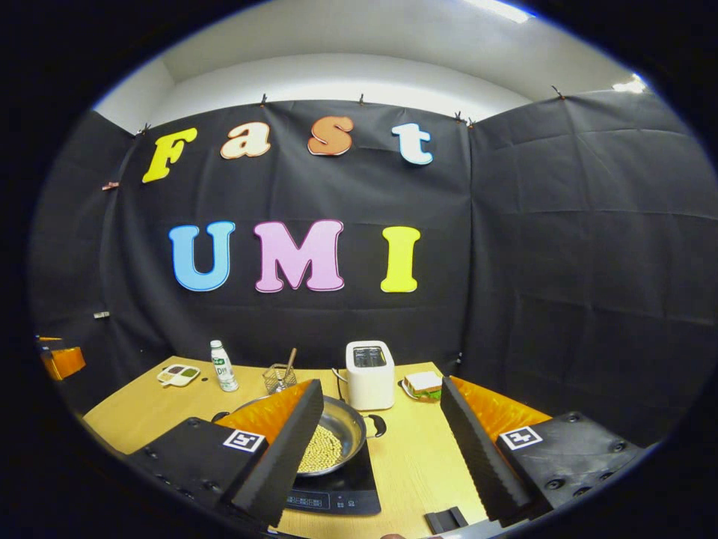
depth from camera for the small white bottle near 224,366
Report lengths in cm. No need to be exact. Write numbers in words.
Sixty-three centimetres
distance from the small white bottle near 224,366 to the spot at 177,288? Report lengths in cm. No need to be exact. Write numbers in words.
Fifty-one centimetres
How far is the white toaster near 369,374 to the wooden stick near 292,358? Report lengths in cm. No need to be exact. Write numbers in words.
Twenty-nine centimetres
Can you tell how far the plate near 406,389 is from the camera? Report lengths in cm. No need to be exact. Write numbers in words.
Sixty-six centimetres
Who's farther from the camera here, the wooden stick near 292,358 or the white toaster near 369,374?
The wooden stick
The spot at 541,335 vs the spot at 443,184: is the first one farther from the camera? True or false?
False
